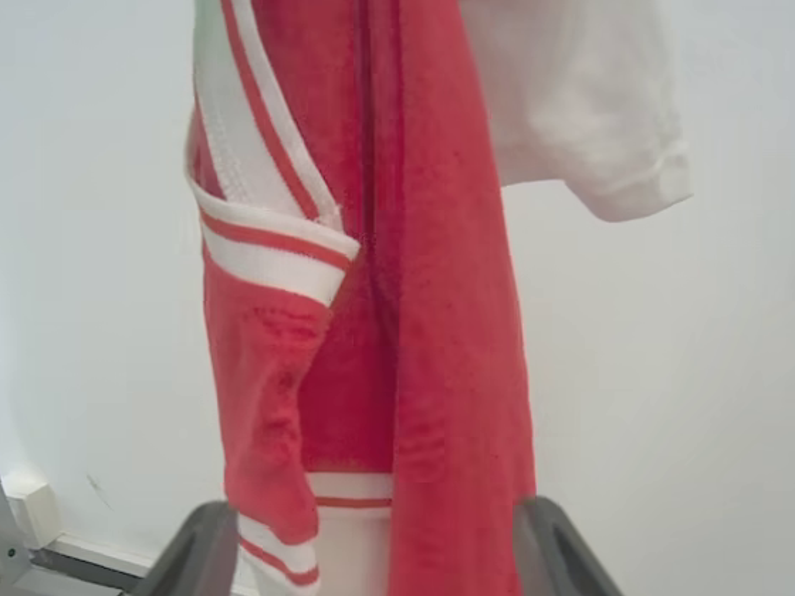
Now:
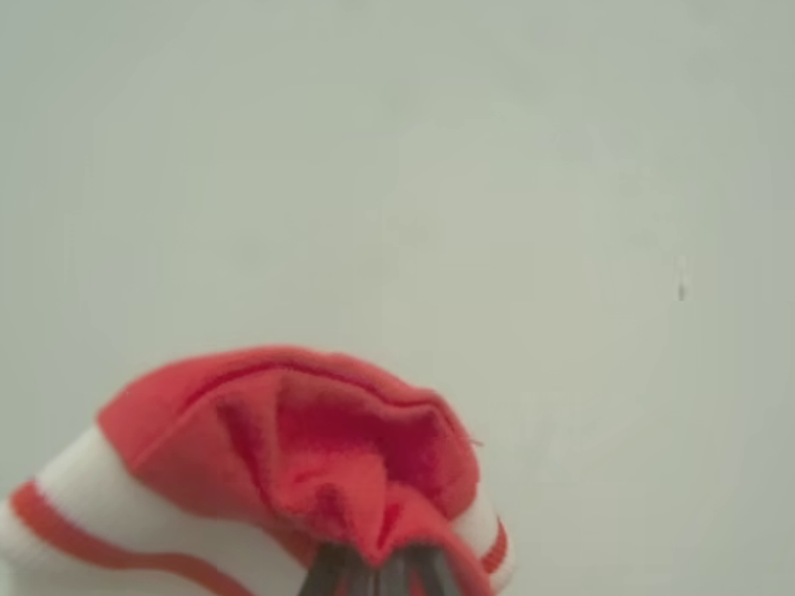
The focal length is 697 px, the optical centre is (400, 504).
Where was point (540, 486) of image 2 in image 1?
[790, 344]
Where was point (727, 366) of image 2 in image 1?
out of view
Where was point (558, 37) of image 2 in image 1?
out of view
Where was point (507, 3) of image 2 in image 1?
out of view
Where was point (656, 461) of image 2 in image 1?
out of view
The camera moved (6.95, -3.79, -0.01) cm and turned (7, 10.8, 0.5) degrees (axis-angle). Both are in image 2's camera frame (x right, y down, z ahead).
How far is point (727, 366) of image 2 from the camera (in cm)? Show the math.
Match in image 1: out of view, so can't triangulate
Estimated depth ≈ 48.1 cm
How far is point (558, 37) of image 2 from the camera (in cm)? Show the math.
Match in image 1: out of view, so can't triangulate
Estimated depth ≈ 44.5 cm
